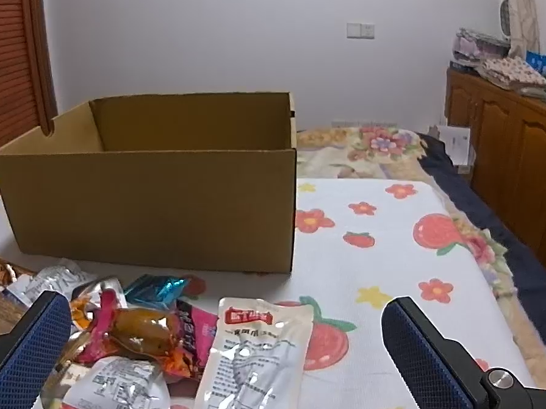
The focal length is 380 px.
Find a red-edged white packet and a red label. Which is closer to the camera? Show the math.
Red-edged white packet: at (119, 403), depth: about 19.7 cm
Red label: at (235, 316), depth: about 28.2 cm
Compare the depths: 19.7 < 28.2
Closer to the camera: red-edged white packet
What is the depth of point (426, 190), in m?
0.464
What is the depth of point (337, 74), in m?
2.087
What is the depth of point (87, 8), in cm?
204.5
